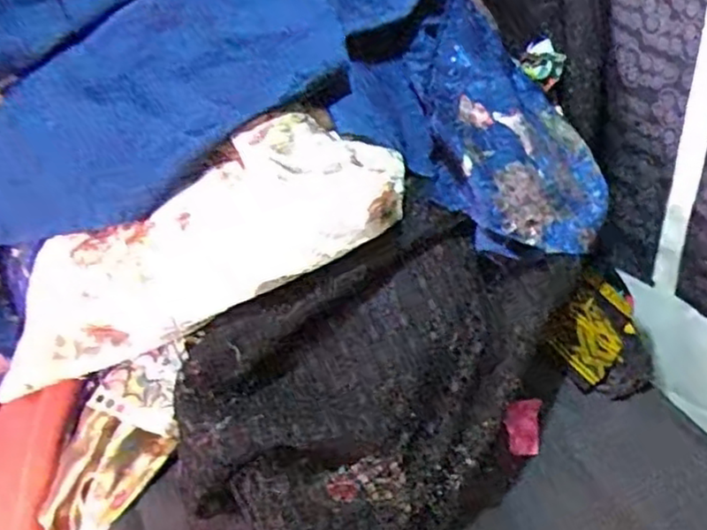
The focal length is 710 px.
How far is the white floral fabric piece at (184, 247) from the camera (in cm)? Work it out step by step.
Endpoints: (0, 389), (404, 186)
Physical size ≈ 36.1 cm
Size in the image = √((404 − 0)² + (389 − 186)²) = 452 px
Distance from the camera = focal length × physical size ÷ size in the image = 710 × 36.1 ÷ 452 = 56.7 cm
